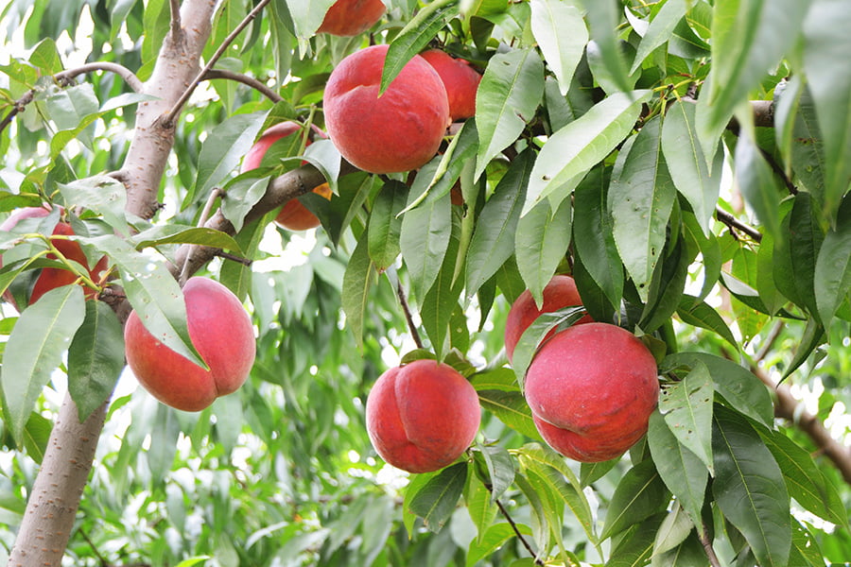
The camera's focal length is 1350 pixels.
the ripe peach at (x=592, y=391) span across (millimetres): 81
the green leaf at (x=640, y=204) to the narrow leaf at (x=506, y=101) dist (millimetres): 99
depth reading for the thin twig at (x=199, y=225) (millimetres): 982
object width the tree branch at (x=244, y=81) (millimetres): 7
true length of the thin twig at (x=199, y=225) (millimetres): 75
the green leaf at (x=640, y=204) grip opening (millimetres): 36
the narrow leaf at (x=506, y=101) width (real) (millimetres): 35
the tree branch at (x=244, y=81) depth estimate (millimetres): 1031
